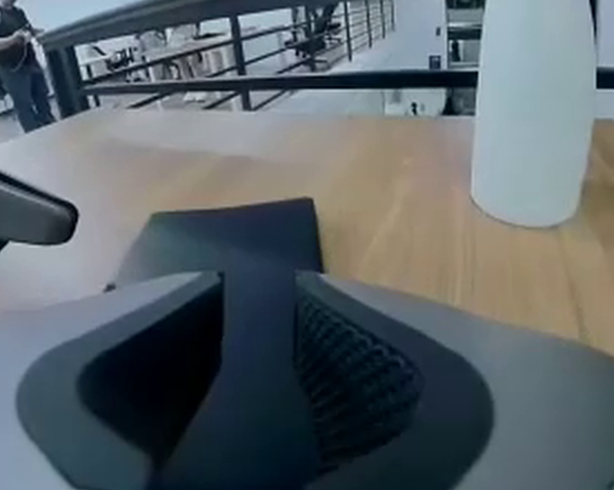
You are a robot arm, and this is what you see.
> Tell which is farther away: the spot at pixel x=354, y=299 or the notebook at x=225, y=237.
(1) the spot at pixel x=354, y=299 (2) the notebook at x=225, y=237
(2)
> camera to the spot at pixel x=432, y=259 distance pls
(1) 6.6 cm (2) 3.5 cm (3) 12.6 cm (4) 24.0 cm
(4)
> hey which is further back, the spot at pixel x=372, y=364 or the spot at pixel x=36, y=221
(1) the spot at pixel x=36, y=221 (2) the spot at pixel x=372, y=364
(1)
